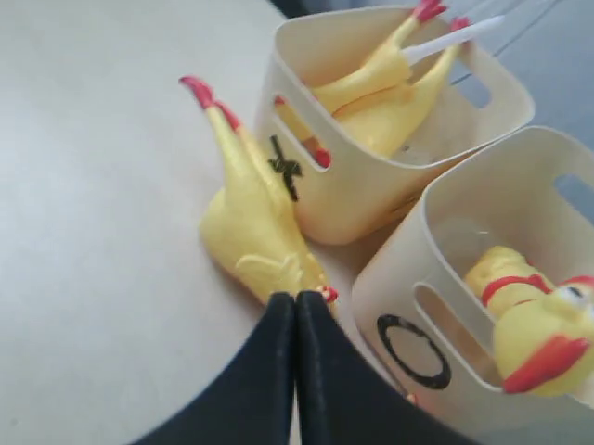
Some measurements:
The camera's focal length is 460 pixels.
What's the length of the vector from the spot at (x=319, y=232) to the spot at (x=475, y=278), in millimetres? ~141 millimetres
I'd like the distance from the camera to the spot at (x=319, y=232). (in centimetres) ~42.5 centimetres
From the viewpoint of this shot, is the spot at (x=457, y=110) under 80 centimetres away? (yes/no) yes
